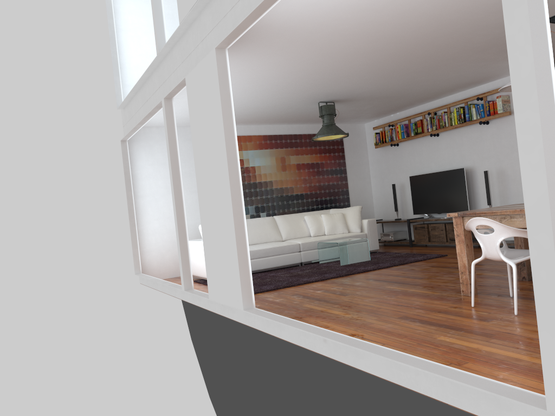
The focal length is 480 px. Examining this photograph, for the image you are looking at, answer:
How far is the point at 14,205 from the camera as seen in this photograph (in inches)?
305

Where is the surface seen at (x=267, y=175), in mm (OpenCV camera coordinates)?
(-184, -593, 8837)

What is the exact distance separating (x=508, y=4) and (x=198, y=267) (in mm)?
5988

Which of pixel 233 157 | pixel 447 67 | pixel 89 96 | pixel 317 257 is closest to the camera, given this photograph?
pixel 233 157

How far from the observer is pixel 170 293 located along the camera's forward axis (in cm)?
607

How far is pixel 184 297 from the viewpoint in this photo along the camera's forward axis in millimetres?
5557

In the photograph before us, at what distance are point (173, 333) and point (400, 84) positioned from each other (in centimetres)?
572

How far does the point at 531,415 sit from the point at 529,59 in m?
1.26

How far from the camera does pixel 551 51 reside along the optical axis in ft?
5.17

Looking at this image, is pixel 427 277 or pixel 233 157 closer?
pixel 233 157

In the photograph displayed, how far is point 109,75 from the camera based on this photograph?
348 inches

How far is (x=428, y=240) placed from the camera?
8283mm

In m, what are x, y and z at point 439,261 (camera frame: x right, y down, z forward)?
(2.17, 0.72, 6.44)

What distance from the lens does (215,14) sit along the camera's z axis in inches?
156

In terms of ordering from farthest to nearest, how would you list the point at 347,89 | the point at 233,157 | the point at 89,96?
the point at 89,96, the point at 347,89, the point at 233,157

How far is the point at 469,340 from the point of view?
2.96 m

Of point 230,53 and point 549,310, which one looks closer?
point 549,310

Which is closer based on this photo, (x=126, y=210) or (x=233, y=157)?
(x=233, y=157)

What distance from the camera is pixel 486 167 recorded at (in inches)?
295

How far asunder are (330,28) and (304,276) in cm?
319

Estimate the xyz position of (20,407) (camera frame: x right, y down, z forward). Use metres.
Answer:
(-3.49, 2.71, 6.52)

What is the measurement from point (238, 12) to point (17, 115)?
19.1ft

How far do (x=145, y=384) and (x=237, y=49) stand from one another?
5.75 meters
